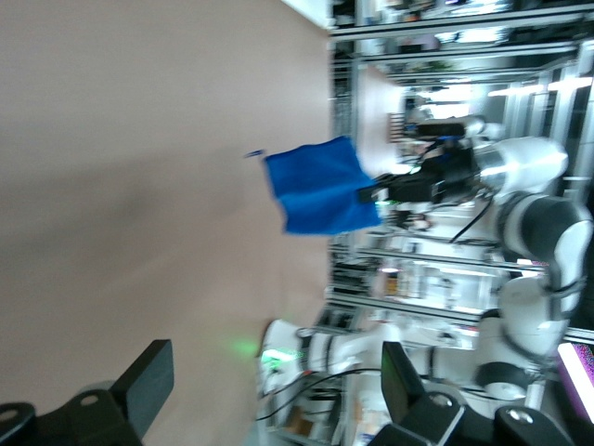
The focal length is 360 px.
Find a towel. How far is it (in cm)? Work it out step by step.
Location: (316, 178)
Edges: (278, 200), (370, 178)
Size in pixels = √((370 - 278)² + (200 - 178)²) = 95 px
Real size ≈ 13.2 cm
Depth = focal length × real size / size in pixels = 360 × 13.2 / 95 = 50.0 cm
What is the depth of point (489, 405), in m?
0.684
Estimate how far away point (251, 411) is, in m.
1.020
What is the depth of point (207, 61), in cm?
70.6
